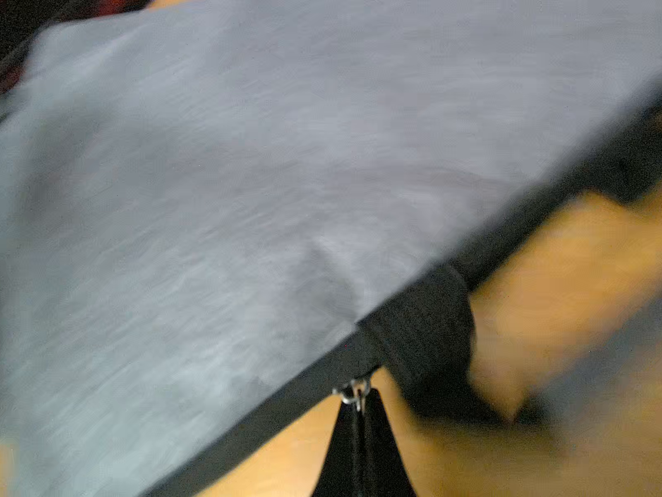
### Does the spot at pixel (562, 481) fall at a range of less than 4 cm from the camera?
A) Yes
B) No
B

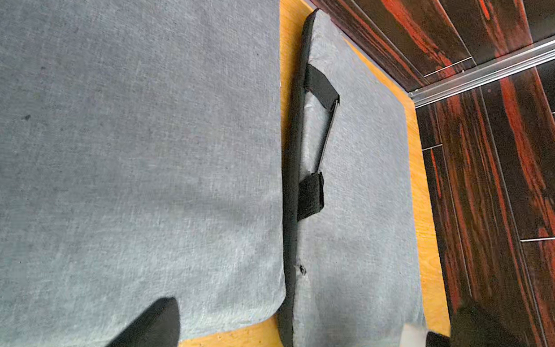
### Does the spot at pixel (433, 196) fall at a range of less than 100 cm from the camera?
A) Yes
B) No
A

